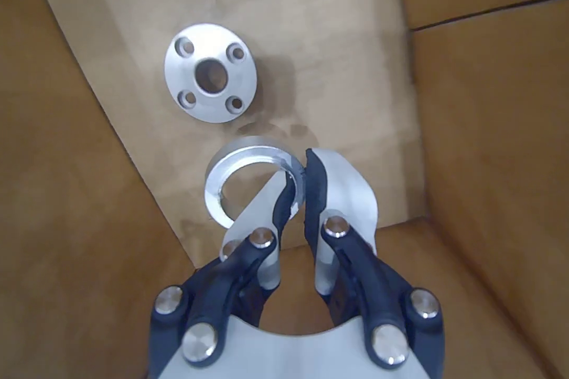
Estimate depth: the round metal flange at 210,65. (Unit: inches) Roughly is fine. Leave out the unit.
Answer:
6
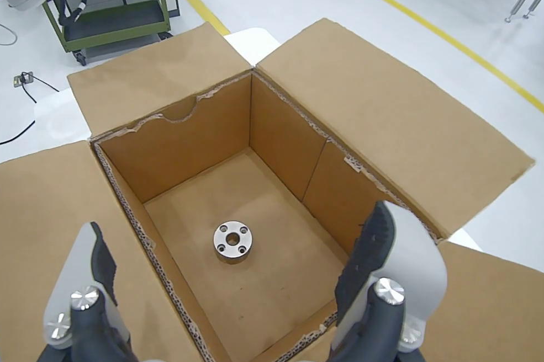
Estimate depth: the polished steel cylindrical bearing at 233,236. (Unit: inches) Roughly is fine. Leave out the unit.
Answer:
15
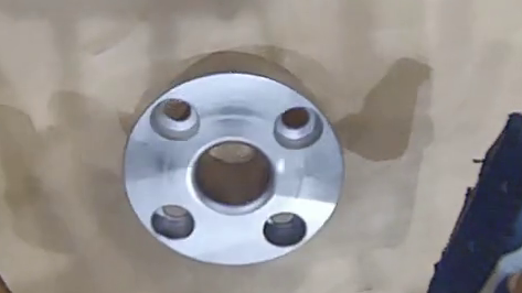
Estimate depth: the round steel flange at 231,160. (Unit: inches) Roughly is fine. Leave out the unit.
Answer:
6
